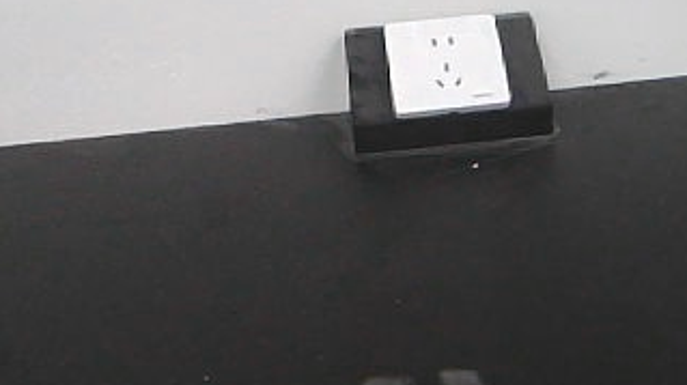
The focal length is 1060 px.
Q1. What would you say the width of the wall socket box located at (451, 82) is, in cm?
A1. Probably around 14.3 centimeters.

